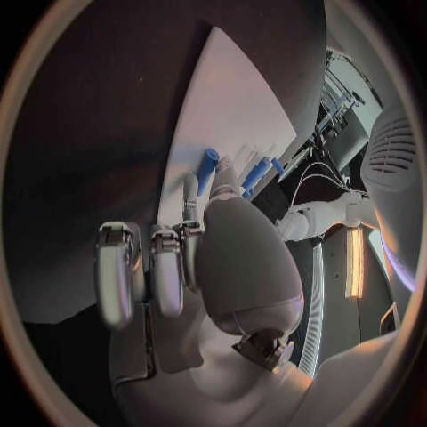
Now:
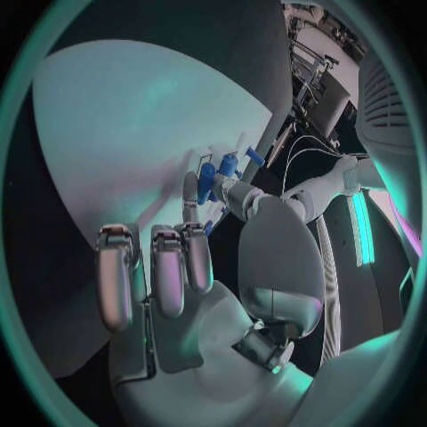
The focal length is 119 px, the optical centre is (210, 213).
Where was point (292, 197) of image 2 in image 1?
[299, 211]
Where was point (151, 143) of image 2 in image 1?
[233, 128]
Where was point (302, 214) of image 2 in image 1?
[304, 228]
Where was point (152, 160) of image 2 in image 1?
[228, 139]
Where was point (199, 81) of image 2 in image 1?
[267, 102]
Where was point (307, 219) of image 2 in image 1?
[309, 234]
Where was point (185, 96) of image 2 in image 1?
[258, 108]
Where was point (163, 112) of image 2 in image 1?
[246, 112]
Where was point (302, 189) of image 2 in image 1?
[309, 207]
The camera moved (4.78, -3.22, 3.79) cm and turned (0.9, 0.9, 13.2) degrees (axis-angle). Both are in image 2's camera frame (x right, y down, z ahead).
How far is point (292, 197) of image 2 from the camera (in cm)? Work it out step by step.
In image 1: (299, 211)
Lens distortion: too large to triangulate
Depth: about 33.4 cm
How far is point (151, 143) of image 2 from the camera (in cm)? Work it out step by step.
In image 1: (233, 128)
Lens distortion: too large to triangulate
Depth: about 7.4 cm
